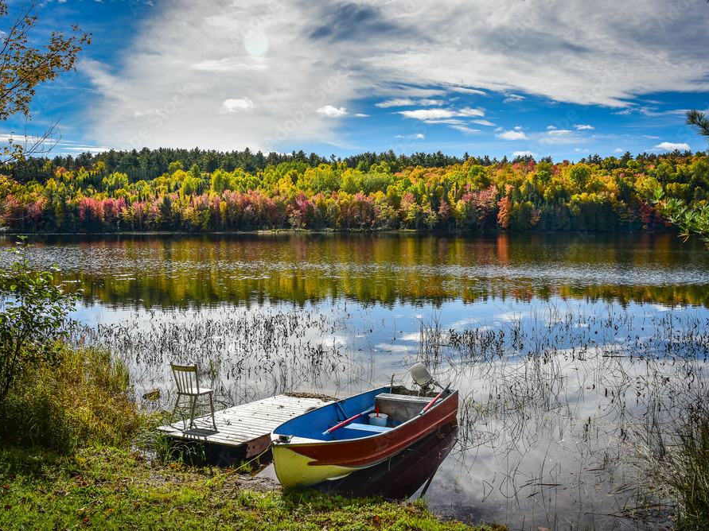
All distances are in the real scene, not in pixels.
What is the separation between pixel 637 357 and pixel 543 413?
21.9 feet

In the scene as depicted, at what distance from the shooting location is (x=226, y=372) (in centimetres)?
1636

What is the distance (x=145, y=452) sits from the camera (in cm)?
1013

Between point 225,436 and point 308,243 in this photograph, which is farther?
point 308,243

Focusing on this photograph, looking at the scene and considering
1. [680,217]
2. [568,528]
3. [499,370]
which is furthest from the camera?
[499,370]

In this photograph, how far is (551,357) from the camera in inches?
696

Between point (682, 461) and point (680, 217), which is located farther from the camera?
point (682, 461)

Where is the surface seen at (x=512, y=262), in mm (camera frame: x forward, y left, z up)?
(48625, -15582, 273)

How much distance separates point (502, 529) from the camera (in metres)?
8.19

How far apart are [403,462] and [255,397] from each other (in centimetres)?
530

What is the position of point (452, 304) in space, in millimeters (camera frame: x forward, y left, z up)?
(27541, -5479, -2207)

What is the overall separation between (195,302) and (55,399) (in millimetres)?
18455

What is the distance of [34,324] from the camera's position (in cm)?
918

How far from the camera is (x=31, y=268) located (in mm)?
9870

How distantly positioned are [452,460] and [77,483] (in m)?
7.36

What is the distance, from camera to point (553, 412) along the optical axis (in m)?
13.2

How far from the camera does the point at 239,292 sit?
102 feet

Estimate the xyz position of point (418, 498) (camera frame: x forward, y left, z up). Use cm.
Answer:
(942, -122, -447)

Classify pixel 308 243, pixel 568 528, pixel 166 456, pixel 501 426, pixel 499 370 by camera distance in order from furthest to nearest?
1. pixel 308 243
2. pixel 499 370
3. pixel 501 426
4. pixel 166 456
5. pixel 568 528

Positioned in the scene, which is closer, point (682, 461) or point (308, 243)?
point (682, 461)

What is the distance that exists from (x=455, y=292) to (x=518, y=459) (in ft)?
69.2

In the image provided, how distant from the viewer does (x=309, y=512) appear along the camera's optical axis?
826 centimetres

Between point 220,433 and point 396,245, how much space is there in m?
64.9
